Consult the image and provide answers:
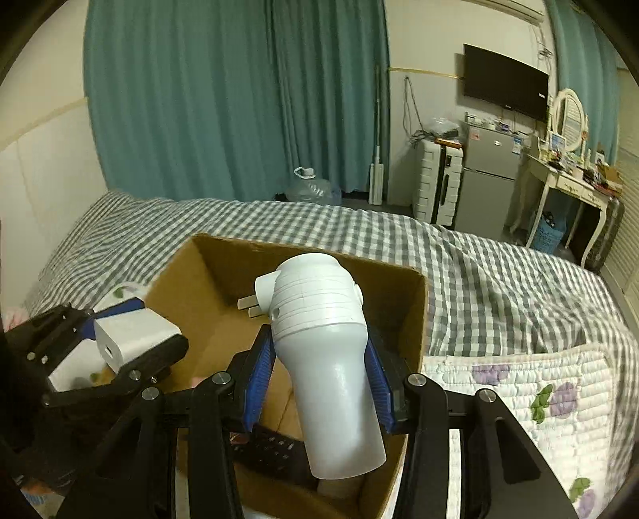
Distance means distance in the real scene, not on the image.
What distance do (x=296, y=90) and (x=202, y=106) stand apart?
0.994 metres

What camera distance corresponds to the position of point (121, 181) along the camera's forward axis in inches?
30.29

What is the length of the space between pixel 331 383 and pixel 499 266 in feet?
1.201

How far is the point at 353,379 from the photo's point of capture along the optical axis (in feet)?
0.287

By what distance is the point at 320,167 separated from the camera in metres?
2.087

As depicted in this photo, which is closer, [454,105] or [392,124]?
[454,105]

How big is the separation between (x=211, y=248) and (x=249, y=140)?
164.1cm

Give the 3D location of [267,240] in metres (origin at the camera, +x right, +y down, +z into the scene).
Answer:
(-0.080, -0.043, 0.373)

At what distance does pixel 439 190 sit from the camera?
1418mm

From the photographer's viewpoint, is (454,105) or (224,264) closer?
(224,264)

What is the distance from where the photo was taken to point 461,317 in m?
0.256

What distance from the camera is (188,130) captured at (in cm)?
102.9

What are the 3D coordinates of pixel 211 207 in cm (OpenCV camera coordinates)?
(-23.5, -13.2, 49.1)

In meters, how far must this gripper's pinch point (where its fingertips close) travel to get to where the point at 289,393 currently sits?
0.131

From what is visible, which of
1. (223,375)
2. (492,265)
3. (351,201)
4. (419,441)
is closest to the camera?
(419,441)

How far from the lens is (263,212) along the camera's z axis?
0.446m

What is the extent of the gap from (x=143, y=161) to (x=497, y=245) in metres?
1.322

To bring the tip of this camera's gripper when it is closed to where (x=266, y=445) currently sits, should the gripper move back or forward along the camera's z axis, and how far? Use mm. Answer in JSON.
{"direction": "forward", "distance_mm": 37}

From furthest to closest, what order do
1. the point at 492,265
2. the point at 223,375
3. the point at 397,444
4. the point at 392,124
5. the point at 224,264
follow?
the point at 392,124 > the point at 492,265 > the point at 224,264 > the point at 397,444 > the point at 223,375

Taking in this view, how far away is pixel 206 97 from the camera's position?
1.048m

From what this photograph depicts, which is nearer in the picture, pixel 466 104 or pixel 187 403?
pixel 187 403

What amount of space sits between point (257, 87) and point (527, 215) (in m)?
2.336

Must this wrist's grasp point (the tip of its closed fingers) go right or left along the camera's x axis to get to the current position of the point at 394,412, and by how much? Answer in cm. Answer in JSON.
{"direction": "right", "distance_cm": 2.2}

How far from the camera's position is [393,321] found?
22.3cm

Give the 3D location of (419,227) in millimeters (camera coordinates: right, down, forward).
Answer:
(160, -65, 366)

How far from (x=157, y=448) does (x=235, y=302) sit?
25.7 centimetres

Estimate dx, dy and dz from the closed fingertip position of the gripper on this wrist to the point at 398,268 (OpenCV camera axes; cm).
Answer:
(5.7, -3.6, 4.6)
